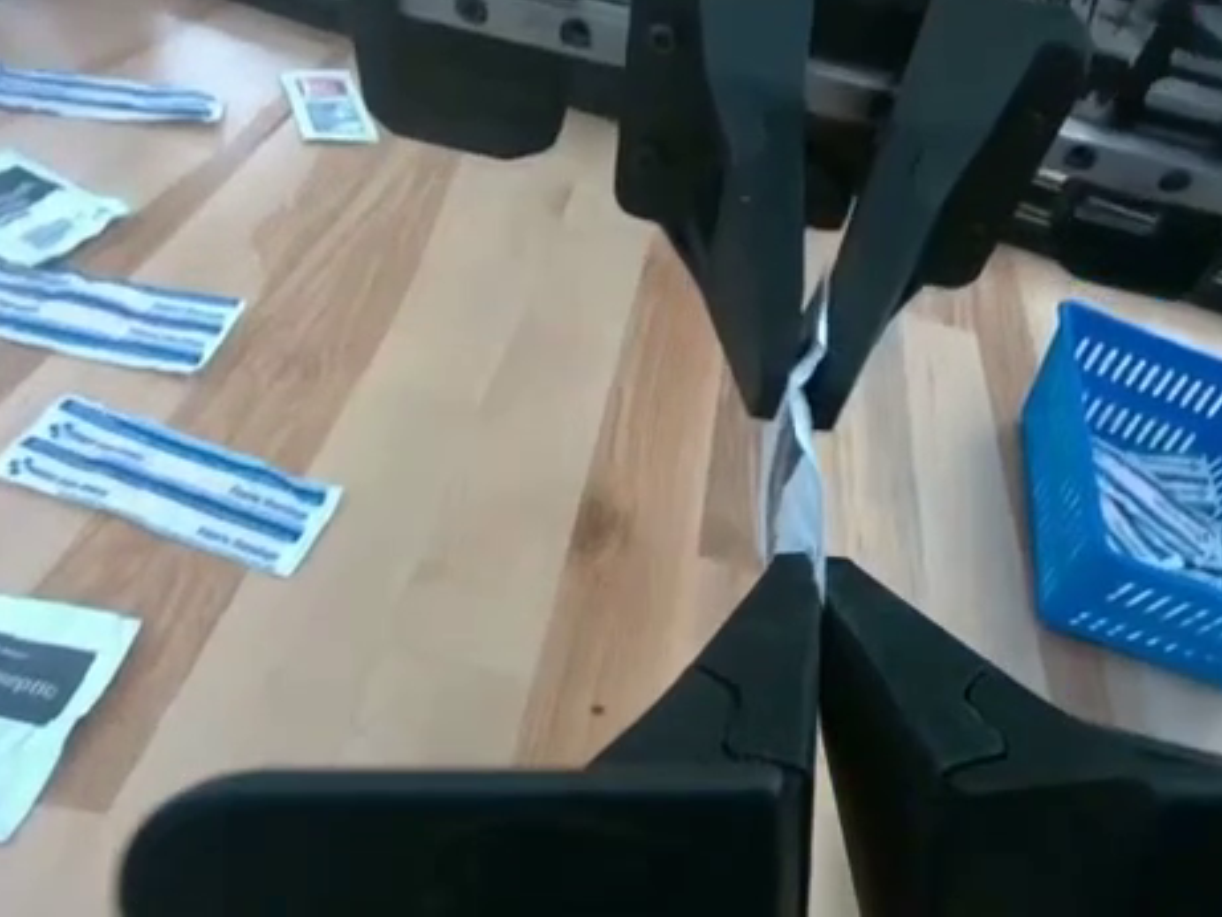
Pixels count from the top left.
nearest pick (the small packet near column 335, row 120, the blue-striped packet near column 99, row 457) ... blue-striped packet
